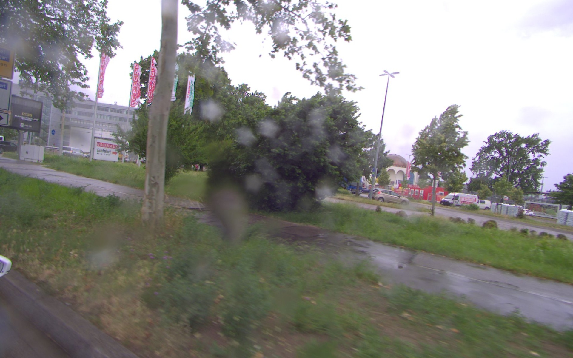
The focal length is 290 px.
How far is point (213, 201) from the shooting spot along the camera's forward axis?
13.5 metres

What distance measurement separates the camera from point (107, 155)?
3021 cm

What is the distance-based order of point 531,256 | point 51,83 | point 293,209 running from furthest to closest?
point 51,83 > point 293,209 > point 531,256

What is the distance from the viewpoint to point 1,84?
11.3 meters

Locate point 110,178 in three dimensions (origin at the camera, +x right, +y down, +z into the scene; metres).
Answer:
(-10.64, -0.50, 17.70)

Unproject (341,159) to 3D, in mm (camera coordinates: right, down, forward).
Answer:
(2200, -1065, 11976)

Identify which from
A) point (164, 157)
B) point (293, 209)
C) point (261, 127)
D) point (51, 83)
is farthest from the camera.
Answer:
point (51, 83)

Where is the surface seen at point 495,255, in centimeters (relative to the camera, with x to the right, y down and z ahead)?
(602, 192, 854)

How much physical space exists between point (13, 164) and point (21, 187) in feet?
14.0

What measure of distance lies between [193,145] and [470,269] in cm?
1396

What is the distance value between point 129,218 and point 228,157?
7.25 metres

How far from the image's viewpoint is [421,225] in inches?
477

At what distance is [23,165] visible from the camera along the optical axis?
11.9 metres

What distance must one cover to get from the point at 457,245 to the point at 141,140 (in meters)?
16.1

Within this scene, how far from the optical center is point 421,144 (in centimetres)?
1608

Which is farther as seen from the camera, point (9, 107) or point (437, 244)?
point (9, 107)

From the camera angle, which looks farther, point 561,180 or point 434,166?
point 561,180

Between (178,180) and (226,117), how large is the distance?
640 cm

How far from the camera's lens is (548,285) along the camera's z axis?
6503 mm

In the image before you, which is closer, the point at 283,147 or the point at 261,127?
the point at 283,147

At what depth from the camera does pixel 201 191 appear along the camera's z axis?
1601cm

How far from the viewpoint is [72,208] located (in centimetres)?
730

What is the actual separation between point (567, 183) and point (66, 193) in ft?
197
